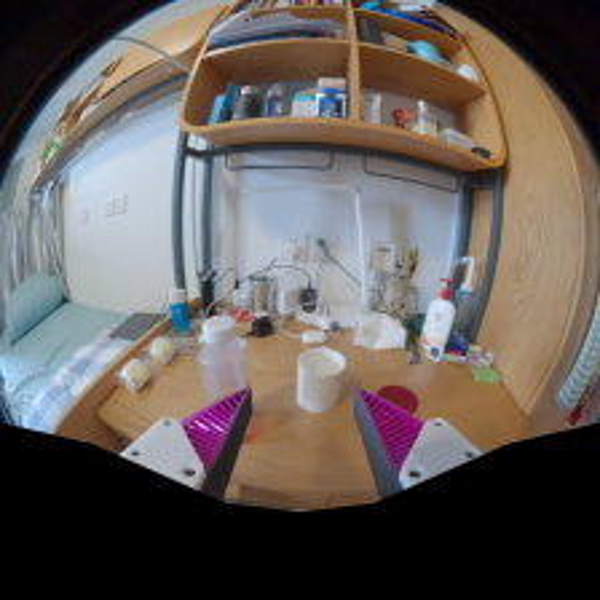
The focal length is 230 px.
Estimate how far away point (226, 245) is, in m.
0.74
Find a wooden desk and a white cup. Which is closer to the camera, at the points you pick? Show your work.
Wooden desk: pixel (295, 456), depth ≈ 27.8 cm
White cup: pixel (320, 379), depth ≈ 32.9 cm
Comparison: 27.8 < 32.9
Answer: wooden desk
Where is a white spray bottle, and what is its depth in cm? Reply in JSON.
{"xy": [437, 325], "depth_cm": 50.7}
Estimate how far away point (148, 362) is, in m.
0.40
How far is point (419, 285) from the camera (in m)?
0.71
